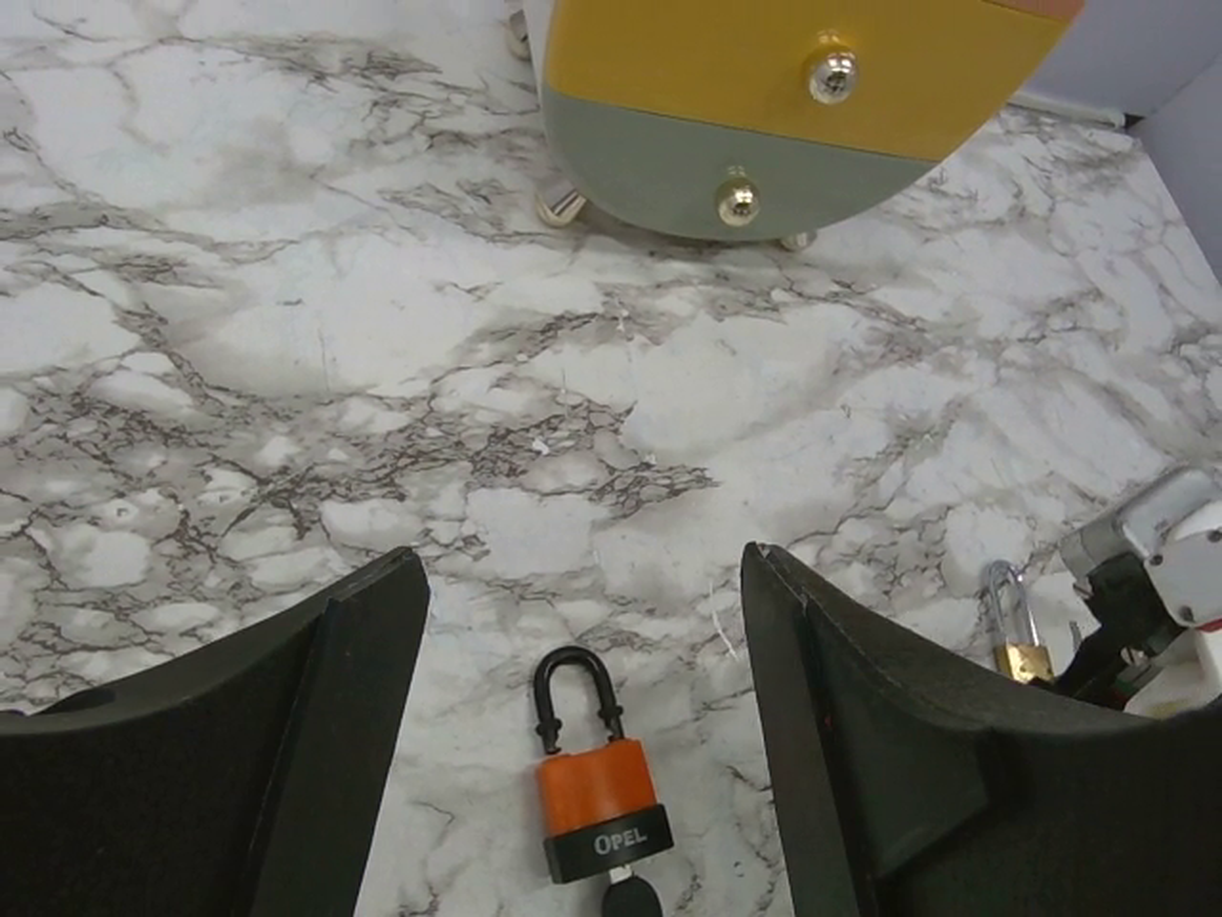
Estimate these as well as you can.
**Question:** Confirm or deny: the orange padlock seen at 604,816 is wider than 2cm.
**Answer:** yes

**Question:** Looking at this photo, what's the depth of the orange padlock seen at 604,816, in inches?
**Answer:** around 10.7in

